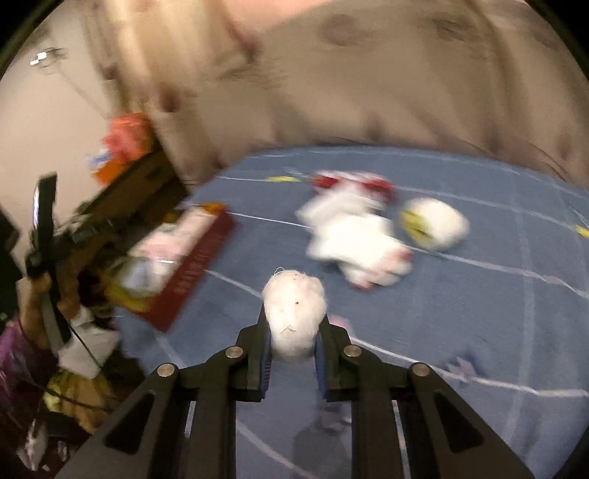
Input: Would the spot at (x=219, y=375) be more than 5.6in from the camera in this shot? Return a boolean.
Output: false
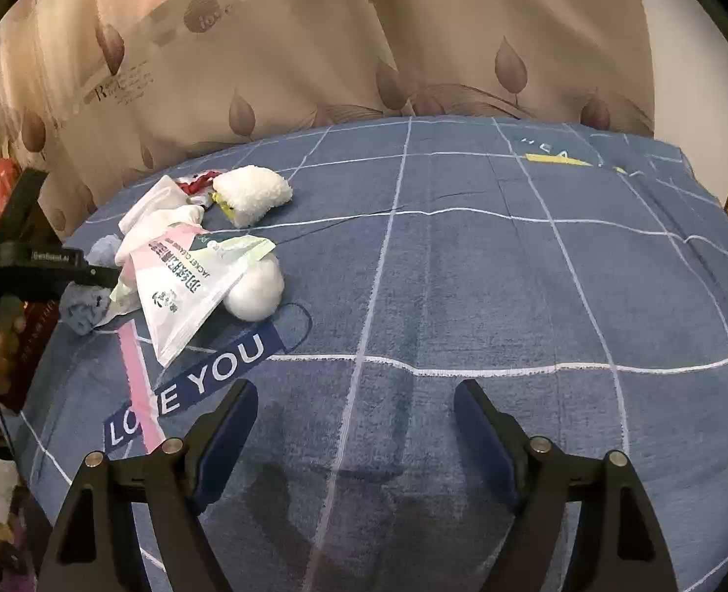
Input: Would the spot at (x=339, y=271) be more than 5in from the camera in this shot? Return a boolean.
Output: true
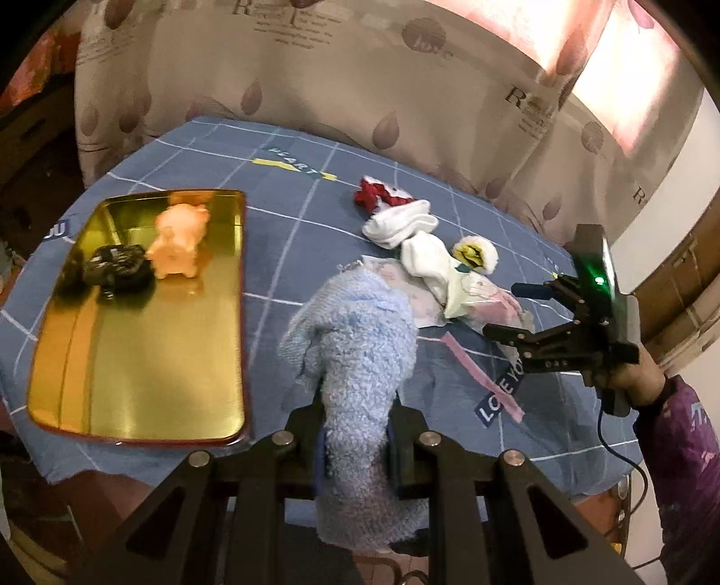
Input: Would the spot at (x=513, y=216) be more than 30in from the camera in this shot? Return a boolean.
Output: false
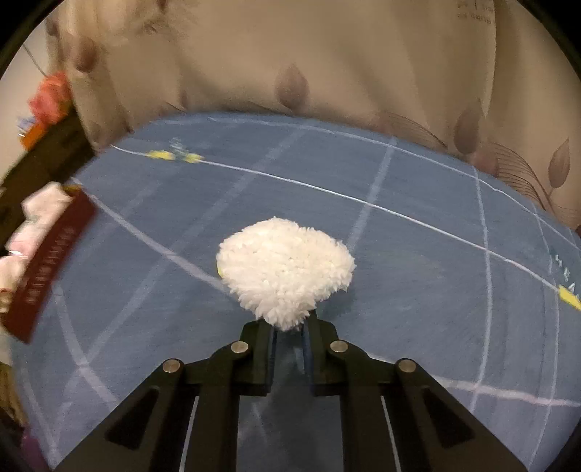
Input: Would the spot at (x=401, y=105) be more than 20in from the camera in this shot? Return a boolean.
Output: false
